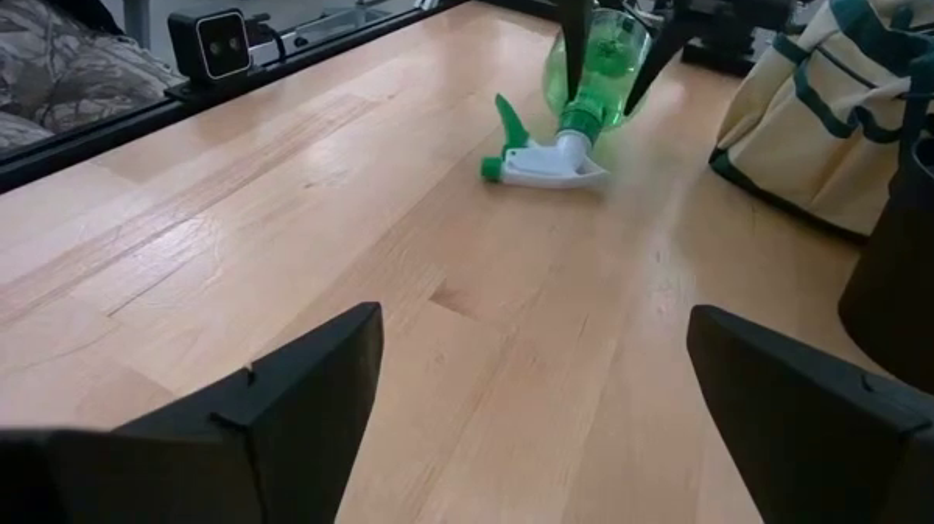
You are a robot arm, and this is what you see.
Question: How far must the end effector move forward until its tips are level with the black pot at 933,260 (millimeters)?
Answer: 114

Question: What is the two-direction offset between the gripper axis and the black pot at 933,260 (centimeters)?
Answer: right by 19 and down by 3

